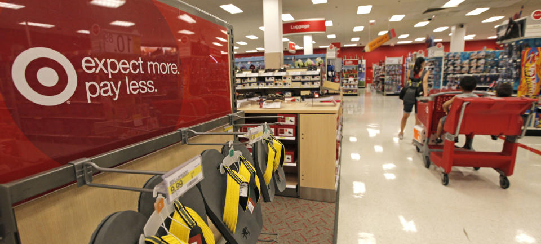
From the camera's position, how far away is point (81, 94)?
28.2 inches

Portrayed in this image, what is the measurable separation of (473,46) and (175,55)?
2723 centimetres

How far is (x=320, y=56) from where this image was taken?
8234mm

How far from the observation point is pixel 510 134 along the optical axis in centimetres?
281

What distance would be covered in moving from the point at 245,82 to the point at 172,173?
5.99m

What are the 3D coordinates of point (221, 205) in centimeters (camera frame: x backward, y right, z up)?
(-98, -19, -33)

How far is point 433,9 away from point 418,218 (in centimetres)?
1005

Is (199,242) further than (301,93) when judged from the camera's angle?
No

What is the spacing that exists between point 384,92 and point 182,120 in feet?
59.9

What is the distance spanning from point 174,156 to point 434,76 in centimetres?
1228

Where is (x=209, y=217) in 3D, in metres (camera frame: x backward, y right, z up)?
(-0.95, -0.23, -0.36)

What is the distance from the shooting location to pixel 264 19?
7918 mm

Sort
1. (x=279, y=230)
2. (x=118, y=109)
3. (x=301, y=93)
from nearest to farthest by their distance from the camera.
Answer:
(x=118, y=109) < (x=279, y=230) < (x=301, y=93)

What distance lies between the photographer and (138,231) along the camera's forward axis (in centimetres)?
63

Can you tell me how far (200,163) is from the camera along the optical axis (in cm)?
75

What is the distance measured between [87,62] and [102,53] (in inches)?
2.4

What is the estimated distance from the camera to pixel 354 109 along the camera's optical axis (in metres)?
10.0

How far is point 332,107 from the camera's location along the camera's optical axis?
2736 mm

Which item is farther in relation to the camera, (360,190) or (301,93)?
(301,93)

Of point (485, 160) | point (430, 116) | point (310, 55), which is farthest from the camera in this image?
point (310, 55)

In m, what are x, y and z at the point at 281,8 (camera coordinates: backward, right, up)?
(-8.19, 0.36, 3.68)

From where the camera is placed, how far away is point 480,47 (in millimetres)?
20734

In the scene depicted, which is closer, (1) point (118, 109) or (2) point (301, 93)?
(1) point (118, 109)
